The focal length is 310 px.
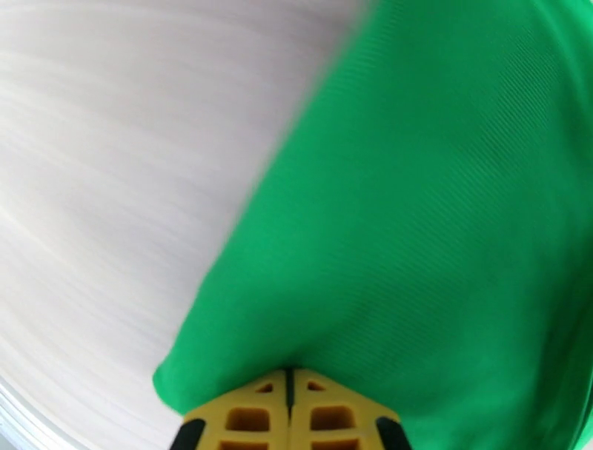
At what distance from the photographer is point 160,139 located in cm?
8.2

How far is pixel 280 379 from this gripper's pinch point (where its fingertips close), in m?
0.013

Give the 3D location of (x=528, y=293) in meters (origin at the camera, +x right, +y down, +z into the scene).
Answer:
(0.085, 0.023, 0.085)

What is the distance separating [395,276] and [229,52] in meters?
0.077

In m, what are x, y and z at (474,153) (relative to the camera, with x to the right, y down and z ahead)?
(0.049, -0.020, 0.072)

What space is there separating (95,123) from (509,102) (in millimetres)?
128

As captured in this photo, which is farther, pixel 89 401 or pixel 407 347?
pixel 89 401

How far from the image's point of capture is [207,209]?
0.282ft

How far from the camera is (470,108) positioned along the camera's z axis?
0.069 metres

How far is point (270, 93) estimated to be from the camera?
0.260 feet

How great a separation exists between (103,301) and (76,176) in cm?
4.5

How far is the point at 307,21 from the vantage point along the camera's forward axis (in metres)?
0.074

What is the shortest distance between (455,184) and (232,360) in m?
0.075

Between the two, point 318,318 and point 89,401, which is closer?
point 318,318

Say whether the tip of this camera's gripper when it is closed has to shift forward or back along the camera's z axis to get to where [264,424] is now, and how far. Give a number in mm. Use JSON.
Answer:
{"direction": "back", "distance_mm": 21}

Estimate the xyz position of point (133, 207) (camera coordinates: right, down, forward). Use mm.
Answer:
(-49, -6, 86)

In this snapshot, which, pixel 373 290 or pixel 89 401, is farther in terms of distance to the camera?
pixel 89 401

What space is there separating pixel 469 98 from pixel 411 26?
0.082 feet

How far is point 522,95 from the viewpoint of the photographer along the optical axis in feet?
0.214

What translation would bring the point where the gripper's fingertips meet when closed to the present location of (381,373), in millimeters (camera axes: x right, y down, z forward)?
(25, -4, -3)

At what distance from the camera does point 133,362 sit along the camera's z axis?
0.098 metres

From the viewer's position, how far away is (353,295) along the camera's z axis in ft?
0.258

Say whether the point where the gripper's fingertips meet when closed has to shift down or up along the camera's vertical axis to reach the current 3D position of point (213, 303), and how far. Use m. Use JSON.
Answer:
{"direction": "up", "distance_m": 0.030}

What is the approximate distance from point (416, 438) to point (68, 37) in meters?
0.211

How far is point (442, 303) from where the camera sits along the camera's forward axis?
8.2 centimetres
